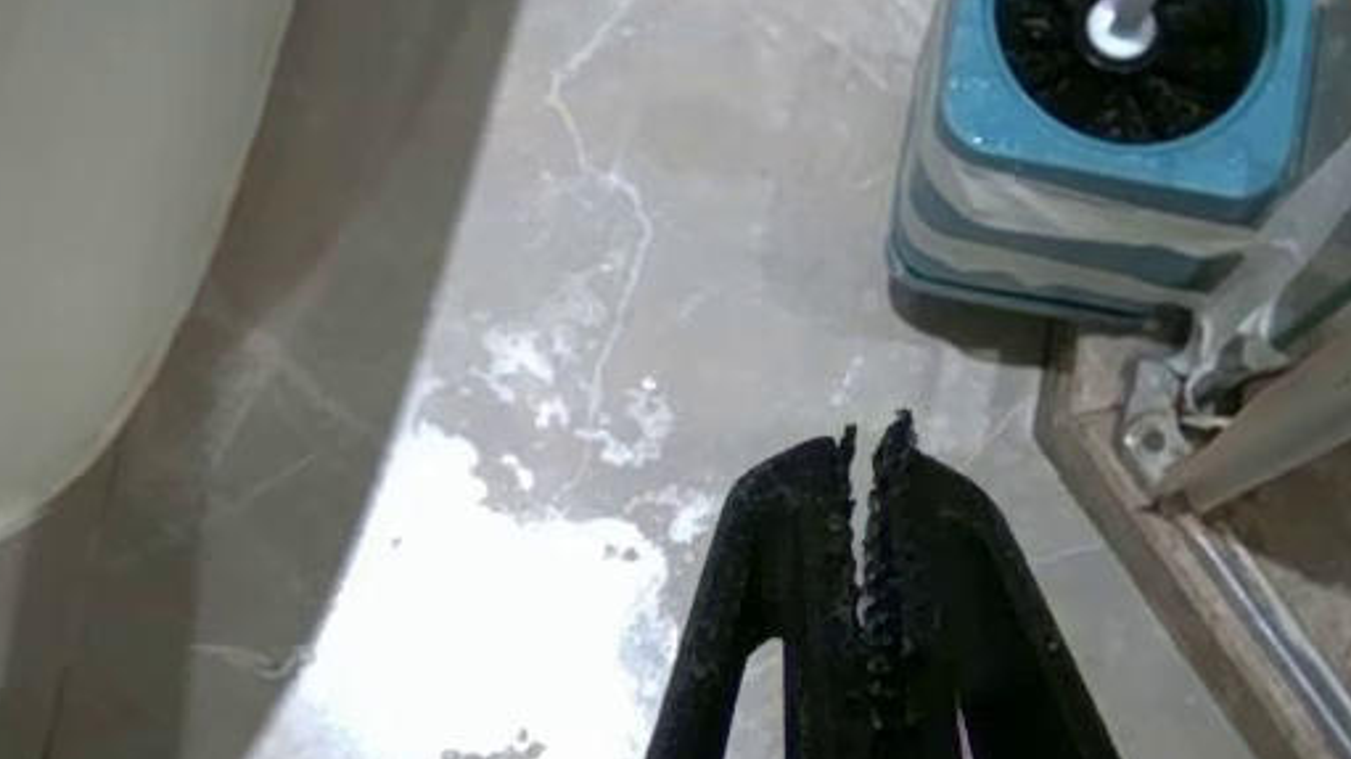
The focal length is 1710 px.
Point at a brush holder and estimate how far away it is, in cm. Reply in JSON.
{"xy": [1093, 167], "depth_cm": 47.2}
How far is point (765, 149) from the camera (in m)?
0.66
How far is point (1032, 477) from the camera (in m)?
0.64
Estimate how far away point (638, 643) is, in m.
0.63
